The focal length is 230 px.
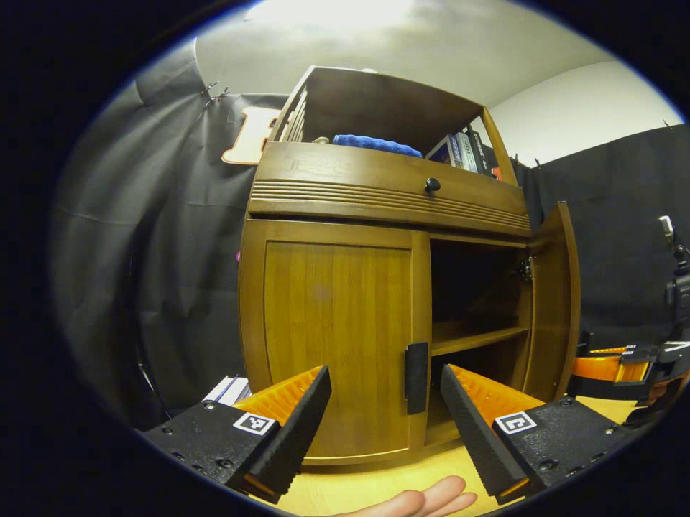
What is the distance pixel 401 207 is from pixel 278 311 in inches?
9.35

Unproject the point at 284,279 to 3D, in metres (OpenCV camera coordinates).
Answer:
(-0.078, 0.030, 0.283)

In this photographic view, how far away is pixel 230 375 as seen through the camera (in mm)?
585

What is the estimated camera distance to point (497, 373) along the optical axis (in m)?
0.42

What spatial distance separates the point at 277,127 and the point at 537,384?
75.6cm

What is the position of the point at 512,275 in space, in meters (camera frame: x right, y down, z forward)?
(0.372, 0.043, 0.416)

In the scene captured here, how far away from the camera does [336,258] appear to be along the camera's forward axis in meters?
0.30

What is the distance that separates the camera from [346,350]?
0.28 metres

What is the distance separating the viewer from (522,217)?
37.3 centimetres

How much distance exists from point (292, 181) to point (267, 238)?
100 mm

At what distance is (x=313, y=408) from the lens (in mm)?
106

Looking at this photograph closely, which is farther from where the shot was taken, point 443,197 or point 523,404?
point 443,197

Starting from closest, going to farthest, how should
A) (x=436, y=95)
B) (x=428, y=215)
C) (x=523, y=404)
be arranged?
1. (x=523, y=404)
2. (x=428, y=215)
3. (x=436, y=95)

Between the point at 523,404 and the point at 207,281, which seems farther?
the point at 207,281

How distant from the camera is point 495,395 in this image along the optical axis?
0.08 meters

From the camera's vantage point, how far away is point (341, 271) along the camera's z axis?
11.78 inches

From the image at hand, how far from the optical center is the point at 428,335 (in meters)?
0.30

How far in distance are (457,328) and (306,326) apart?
36.6 centimetres

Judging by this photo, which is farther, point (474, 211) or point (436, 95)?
point (436, 95)

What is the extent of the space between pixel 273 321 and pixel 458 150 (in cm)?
66.3

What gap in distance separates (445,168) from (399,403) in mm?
464

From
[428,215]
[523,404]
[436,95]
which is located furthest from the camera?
[436,95]

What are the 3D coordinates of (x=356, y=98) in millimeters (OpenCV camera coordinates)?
(6, -562, 552)
